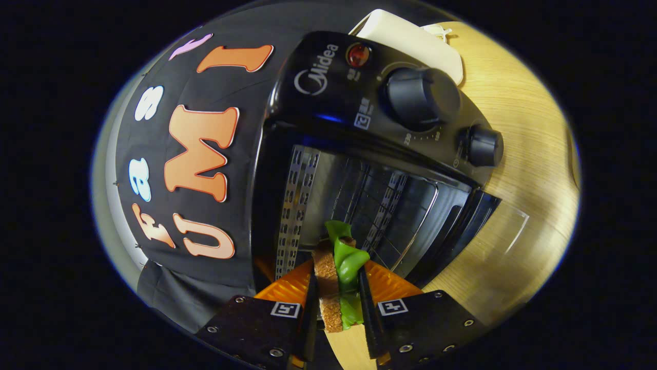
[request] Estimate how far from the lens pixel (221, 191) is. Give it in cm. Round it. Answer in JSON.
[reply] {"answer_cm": 48}
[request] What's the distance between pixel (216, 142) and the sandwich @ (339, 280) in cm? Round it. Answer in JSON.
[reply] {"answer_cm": 53}
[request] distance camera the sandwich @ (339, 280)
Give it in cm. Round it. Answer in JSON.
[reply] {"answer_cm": 11}
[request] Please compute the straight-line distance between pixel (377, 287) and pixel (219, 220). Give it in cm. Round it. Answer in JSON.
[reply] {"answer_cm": 64}
